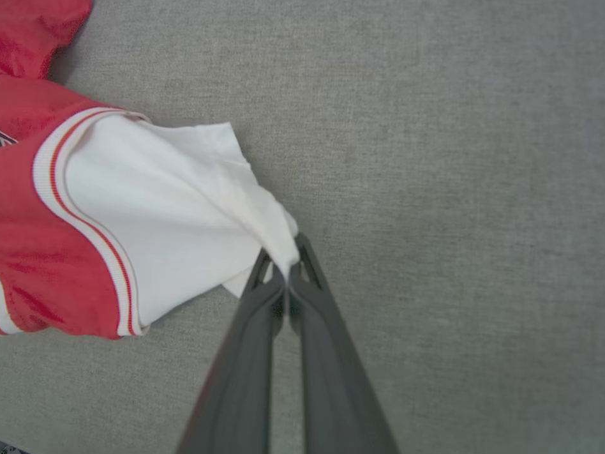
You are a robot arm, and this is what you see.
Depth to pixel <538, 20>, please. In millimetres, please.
The depth is 157 millimetres.
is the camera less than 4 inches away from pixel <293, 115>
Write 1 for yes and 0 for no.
0
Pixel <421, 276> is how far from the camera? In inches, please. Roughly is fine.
The depth is 6 inches.
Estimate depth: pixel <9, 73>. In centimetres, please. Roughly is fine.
Looks like 19 centimetres.
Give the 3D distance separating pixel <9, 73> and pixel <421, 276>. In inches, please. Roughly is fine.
Straight line: 11 inches.
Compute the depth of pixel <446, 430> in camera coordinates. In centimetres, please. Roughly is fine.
The depth is 14 centimetres.
